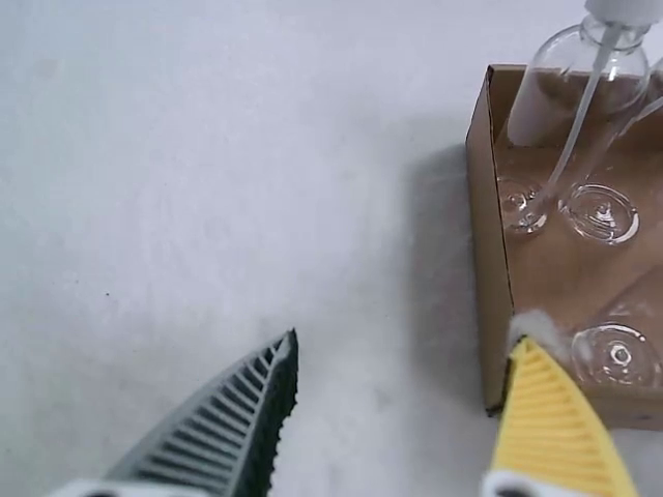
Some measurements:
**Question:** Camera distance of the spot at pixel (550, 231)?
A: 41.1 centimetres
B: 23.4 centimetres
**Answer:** B

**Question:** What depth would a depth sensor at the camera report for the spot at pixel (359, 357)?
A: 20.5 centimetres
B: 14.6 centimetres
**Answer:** A

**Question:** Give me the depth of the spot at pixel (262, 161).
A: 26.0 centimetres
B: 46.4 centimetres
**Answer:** A

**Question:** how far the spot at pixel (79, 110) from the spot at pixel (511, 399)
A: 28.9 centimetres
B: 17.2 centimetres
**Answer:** A

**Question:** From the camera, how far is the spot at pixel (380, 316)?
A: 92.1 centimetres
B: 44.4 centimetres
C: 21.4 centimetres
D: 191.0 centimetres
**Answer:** C

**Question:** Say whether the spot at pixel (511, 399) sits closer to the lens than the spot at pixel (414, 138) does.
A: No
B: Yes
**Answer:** B

